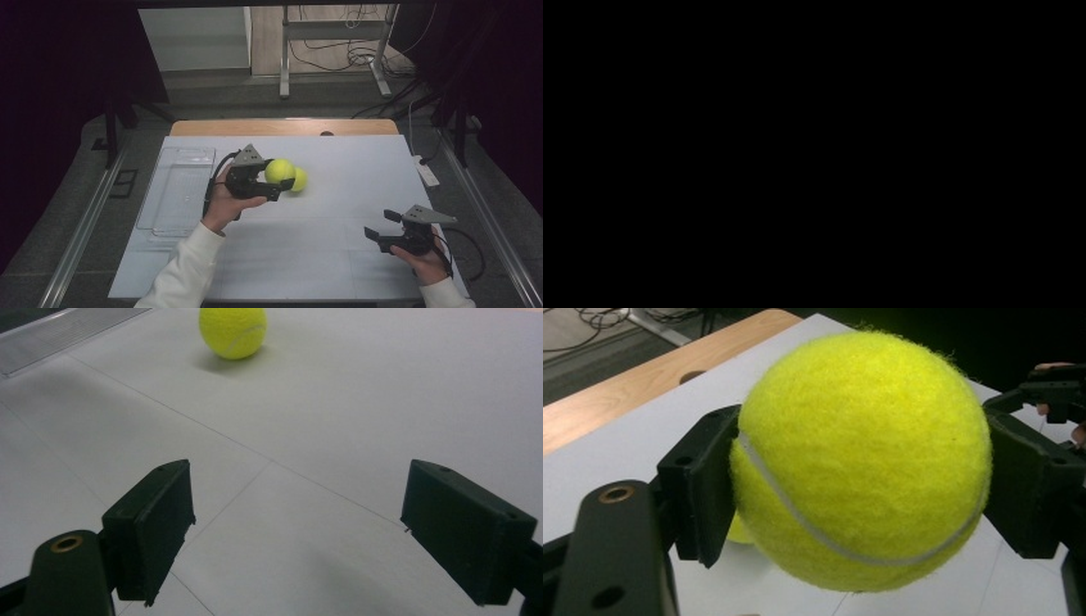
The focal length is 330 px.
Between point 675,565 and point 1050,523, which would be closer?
point 1050,523

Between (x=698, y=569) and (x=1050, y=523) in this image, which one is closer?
(x=1050, y=523)

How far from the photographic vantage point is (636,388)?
0.433 meters

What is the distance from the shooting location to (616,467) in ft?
1.037

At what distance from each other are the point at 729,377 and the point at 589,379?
4.669 ft

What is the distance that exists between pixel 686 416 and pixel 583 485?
0.118 meters

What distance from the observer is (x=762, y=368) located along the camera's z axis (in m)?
0.446

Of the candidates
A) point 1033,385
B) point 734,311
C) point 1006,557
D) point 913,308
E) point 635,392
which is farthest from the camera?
point 734,311

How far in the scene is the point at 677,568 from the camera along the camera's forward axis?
25.6cm

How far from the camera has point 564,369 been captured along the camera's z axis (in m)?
1.526

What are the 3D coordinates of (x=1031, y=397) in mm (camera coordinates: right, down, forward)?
(214, -64, 307)

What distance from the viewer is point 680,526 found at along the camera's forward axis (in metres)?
0.082

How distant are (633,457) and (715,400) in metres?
0.113

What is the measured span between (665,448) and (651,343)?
1.677 meters

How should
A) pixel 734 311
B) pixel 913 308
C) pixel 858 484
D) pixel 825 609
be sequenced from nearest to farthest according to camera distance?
pixel 858 484 → pixel 825 609 → pixel 913 308 → pixel 734 311

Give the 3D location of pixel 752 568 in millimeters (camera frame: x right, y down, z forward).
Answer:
(-48, 84, 260)

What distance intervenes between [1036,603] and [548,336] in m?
2.224

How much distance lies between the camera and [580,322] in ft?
5.939

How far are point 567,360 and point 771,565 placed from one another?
1.813 m

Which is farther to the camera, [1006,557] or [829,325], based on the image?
[829,325]

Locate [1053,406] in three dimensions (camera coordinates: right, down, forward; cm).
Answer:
(23.4, -5.4, 30.2)

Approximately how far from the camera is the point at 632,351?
1678mm

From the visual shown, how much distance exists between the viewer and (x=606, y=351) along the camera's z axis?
165.8cm
